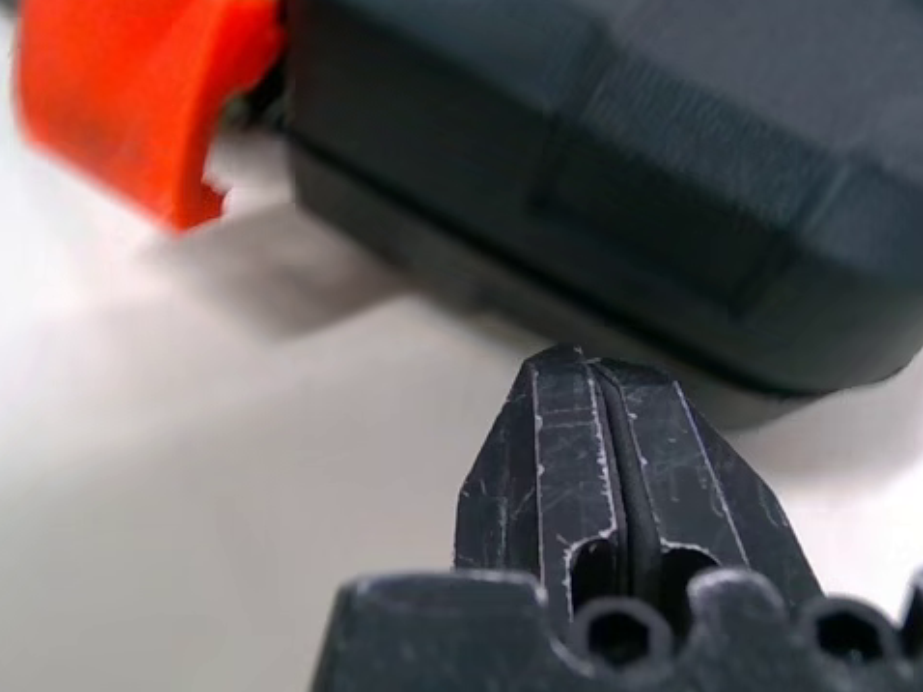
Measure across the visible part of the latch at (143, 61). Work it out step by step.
Physical size ≈ 3.0 cm
Edges: (19, 17), (234, 94)
Apparent size = √((234 - 19)² + (94 - 17)²) = 228 px
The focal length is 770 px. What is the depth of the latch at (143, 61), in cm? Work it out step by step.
Distance from the camera = focal length · physical size / apparent size = 770 · 3.0 / 228 = 10.1 cm
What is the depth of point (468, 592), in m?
0.052
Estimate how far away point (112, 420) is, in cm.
11.5
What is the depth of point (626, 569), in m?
0.064
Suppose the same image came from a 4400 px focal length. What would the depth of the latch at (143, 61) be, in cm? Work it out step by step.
Distance from the camera = focal length · physical size / apparent size = 4400 · 3.0 / 228 = 57.9 cm
